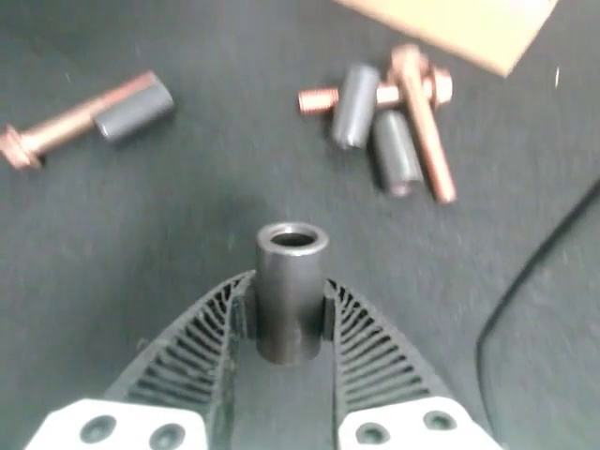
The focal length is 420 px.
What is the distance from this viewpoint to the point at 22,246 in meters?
0.18

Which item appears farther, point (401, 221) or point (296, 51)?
point (296, 51)

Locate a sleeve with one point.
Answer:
(291, 254)

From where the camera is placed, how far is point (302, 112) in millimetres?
207

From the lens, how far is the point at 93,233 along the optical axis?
0.18 metres

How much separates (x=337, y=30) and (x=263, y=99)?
6.0 cm

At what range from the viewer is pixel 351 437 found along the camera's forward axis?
0.236ft

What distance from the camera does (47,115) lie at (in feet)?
0.67

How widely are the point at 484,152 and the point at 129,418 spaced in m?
0.19

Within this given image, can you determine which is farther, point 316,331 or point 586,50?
point 586,50

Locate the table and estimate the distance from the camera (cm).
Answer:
[140, 206], 18.7 cm

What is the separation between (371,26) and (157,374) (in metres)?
0.21

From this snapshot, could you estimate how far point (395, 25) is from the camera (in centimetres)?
23.4

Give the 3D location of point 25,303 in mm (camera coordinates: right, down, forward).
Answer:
(-113, 31, 168)

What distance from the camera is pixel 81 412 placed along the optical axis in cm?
7.3

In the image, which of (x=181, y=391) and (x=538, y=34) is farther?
(x=538, y=34)

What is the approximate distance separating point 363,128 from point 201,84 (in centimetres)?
8.8

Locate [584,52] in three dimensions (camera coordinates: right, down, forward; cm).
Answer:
(15.1, -9.5, 23.3)

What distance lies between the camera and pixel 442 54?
0.747ft
